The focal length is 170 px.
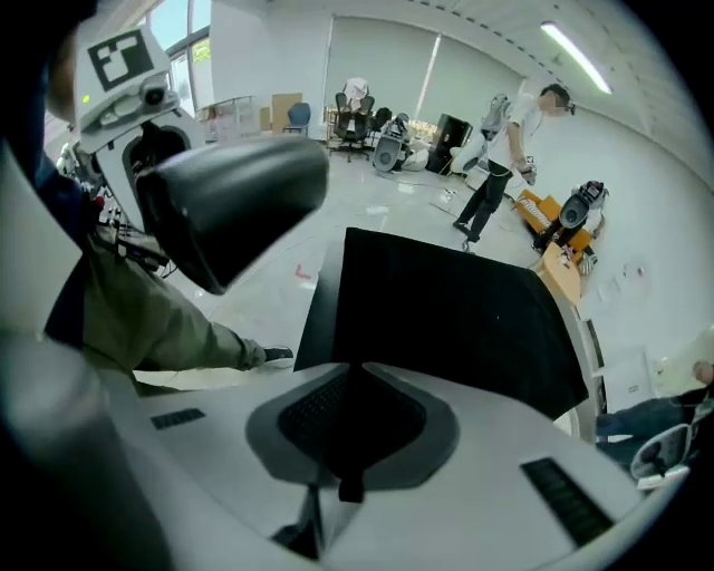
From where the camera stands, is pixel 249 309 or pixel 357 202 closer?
pixel 249 309

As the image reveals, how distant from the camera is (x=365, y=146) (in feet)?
8.56

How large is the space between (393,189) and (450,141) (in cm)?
176.3

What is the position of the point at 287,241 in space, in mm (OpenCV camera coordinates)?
(-547, -313, 1251)

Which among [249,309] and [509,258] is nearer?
[249,309]

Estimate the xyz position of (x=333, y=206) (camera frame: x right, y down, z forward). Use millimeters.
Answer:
(-235, -740, 1582)

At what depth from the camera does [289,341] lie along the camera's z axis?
85.0 cm

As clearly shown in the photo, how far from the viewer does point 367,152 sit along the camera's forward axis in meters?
2.65

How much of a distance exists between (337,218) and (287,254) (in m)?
0.60

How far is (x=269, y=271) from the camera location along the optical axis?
42.45 inches

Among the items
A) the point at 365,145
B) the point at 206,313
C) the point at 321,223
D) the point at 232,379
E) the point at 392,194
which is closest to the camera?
the point at 232,379

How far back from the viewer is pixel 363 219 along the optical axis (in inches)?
60.14

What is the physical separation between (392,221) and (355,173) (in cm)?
112.2

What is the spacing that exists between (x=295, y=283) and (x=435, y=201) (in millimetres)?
2005

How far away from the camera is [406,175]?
230.1cm

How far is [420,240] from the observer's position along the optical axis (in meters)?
1.46

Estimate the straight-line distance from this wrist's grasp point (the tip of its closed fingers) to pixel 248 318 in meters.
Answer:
1.01

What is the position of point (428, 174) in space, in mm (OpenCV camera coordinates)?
(1257, -1853, 2498)

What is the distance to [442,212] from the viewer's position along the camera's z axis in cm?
182.4

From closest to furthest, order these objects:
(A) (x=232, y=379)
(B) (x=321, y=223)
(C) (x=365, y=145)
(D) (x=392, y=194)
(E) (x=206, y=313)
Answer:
(A) (x=232, y=379) → (E) (x=206, y=313) → (B) (x=321, y=223) → (D) (x=392, y=194) → (C) (x=365, y=145)

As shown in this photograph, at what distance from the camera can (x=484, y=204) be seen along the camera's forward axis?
1252 millimetres

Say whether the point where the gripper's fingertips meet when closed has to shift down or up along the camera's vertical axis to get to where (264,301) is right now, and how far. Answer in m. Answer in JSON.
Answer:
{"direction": "down", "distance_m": 0.075}

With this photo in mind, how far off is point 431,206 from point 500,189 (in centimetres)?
85.1

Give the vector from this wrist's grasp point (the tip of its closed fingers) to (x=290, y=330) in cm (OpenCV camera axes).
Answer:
(-36.2, 22.5, 77.6)

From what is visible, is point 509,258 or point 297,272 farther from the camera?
point 509,258

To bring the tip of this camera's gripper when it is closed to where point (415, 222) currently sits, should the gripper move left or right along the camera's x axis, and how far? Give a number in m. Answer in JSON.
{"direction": "right", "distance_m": 0.610}

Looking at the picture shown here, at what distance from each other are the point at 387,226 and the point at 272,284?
109.9cm
